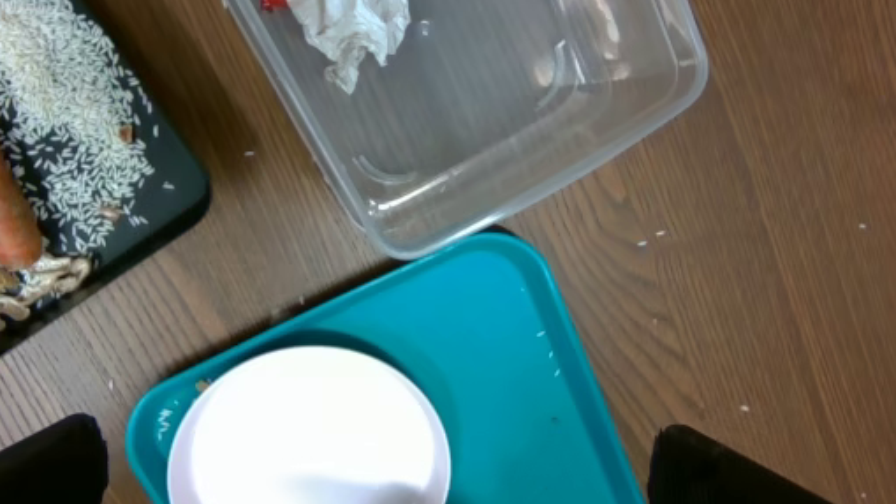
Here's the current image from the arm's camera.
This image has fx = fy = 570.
The gap from the gripper tips to the carrot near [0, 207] is around twelve inches.
